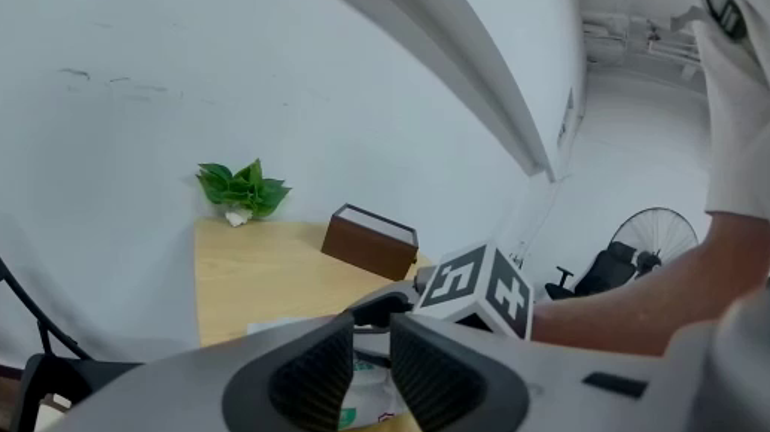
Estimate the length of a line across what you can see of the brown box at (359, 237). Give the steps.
Actual size ≈ 20.2 cm
Edge pixels: (329, 226), (414, 259)
Size in the image = √((414 − 329)² + (259 − 226)²) = 91 px
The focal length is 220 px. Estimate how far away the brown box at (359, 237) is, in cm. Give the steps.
Depth = focal length × actual size ÷ size in the image = 220 × 20.2 ÷ 91 = 48.8 cm
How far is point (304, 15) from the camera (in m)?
0.427
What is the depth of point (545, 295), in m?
2.173
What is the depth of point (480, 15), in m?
0.535
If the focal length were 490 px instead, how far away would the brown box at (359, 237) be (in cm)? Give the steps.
Depth = focal length × actual size ÷ size in the image = 490 × 20.2 ÷ 91 = 108.8 cm
